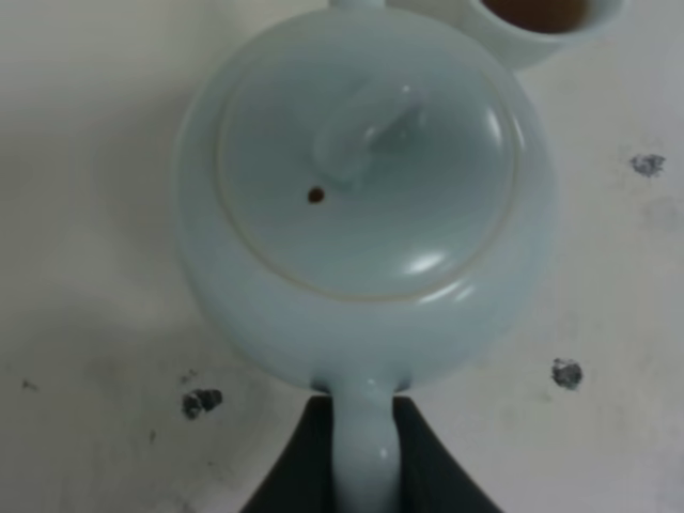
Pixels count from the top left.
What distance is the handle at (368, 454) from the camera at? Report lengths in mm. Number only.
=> 95
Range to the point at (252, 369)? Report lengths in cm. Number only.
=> 19.1
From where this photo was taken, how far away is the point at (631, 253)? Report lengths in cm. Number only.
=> 21.7
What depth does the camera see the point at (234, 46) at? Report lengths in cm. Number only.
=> 22.1
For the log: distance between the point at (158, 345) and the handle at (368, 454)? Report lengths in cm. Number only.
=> 11.2
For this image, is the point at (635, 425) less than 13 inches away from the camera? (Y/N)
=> Y
